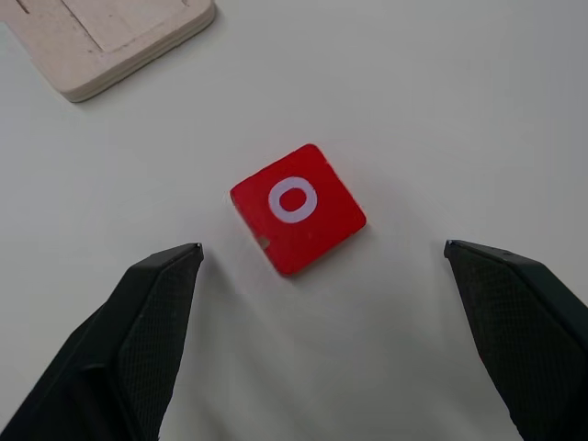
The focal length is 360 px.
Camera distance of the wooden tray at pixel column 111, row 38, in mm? 122 mm
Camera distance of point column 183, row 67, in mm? 127 mm
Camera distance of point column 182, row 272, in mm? 86 mm
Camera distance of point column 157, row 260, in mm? 82 mm
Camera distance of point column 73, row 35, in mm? 121 mm
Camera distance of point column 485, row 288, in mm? 83 mm
